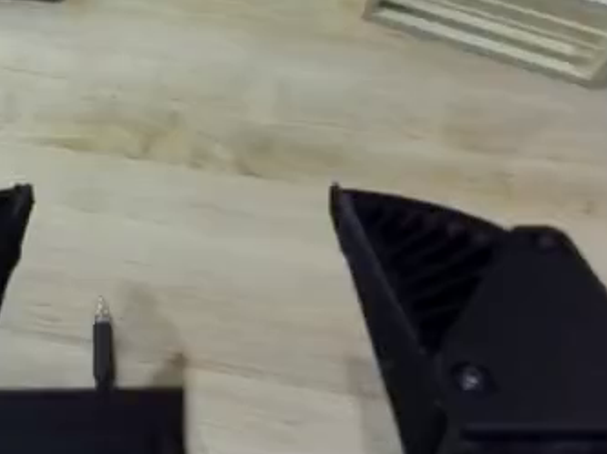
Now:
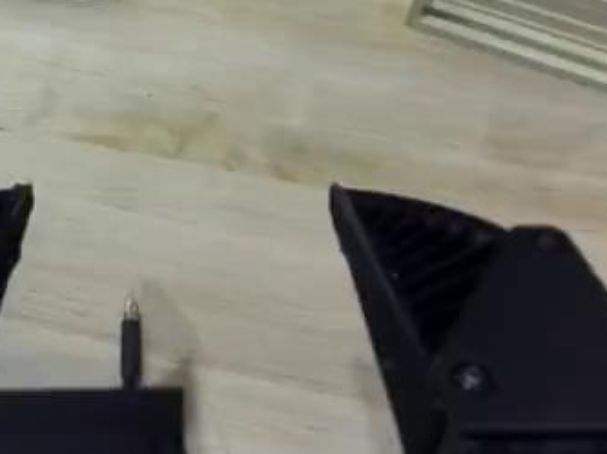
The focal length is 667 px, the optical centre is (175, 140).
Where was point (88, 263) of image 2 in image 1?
[57, 268]
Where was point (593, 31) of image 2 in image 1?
[542, 19]
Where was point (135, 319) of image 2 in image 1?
[107, 322]
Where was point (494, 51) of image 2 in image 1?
[450, 42]
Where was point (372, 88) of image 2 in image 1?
[333, 82]
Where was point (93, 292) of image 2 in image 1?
[63, 297]
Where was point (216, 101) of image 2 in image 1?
[179, 100]
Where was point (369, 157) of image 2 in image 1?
[332, 150]
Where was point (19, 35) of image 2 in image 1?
out of view
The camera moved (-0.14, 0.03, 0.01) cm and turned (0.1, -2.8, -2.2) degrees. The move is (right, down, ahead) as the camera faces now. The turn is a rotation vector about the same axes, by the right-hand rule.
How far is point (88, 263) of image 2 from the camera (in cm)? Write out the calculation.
In image 1: (57, 268)
Lens distortion: small
With the camera's turn undone = (57, 268) rotated by (-0.1, 2.8, 2.2) degrees = (86, 264)
Parallax in x = 86 − 88 = -2 px, too small to triangulate
Depth by eye ≈ 44.8 cm
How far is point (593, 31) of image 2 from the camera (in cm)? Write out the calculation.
In image 1: (542, 19)
Lens distortion: small
With the camera's turn undone = (542, 19) rotated by (-0.1, 2.8, 2.2) degrees = (590, 32)
Parallax in x = 590 − 593 = -3 px, too small to triangulate
Depth by eye ≈ 49.1 cm
